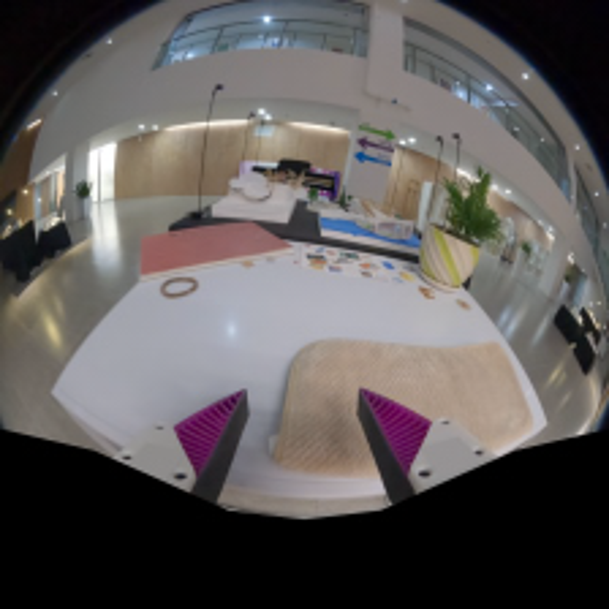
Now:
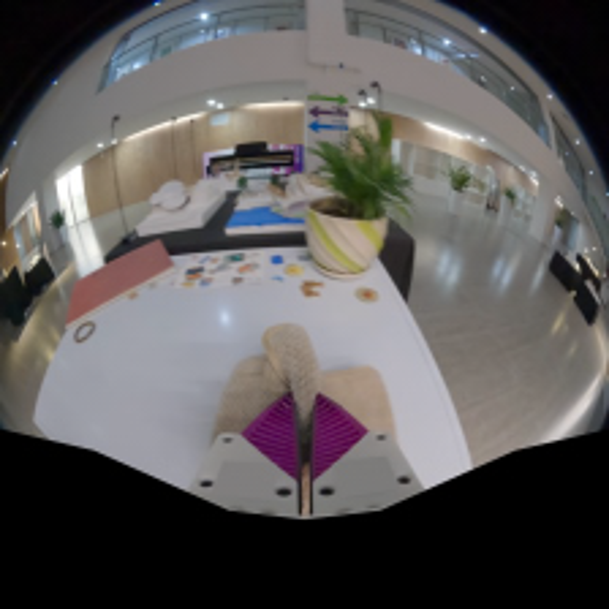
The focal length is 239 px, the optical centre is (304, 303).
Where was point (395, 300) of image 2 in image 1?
[481, 312]
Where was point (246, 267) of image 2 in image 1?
[366, 265]
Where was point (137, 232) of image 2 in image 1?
[210, 211]
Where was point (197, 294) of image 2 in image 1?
[329, 278]
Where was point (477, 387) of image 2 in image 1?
hidden
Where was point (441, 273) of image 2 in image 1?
hidden
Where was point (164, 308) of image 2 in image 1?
[300, 282]
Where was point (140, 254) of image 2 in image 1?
[238, 228]
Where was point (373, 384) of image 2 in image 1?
[500, 356]
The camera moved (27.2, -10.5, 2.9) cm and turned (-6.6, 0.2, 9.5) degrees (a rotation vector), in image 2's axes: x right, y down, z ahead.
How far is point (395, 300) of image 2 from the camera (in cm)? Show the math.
Match in image 1: (481, 312)
Lens distortion: too large to triangulate
Depth by eye: about 47.2 cm
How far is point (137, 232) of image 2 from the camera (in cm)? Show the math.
Match in image 1: (210, 211)
Lens distortion: too large to triangulate
Depth by eye: about 85.0 cm
